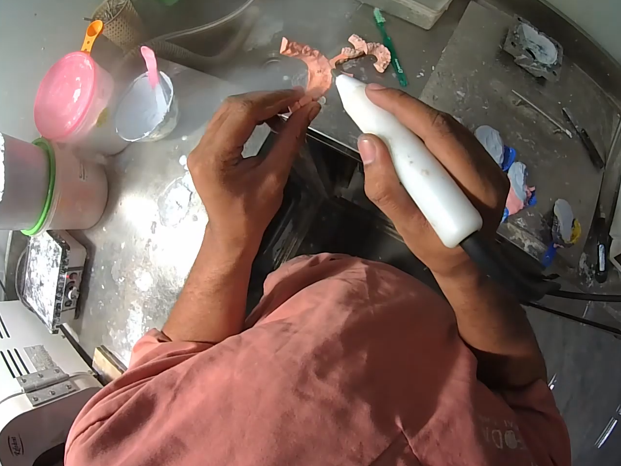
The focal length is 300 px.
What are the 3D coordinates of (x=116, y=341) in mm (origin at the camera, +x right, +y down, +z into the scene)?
(-414, 227, 504)

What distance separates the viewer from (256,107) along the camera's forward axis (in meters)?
0.187

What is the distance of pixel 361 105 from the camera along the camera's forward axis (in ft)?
0.547

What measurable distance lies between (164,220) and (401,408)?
1.589 ft

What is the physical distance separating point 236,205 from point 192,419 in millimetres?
151

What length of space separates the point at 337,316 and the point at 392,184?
136 mm

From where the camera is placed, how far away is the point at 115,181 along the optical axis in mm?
516

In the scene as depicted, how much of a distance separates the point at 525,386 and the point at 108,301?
28.19 inches

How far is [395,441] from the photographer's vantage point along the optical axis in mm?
142

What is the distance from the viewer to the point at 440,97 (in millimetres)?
425

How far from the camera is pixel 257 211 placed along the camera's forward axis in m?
0.229

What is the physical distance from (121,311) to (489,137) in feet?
2.433

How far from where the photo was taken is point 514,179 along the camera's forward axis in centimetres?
38.2

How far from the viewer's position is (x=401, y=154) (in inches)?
5.90

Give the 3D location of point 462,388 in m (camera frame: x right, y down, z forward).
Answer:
(0.111, 0.118, 0.181)

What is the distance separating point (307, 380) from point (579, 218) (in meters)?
0.554

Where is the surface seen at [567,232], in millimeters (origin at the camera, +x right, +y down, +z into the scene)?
(424, 0, 360)

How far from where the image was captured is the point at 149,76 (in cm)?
41.3

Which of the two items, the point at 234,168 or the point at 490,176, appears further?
the point at 234,168
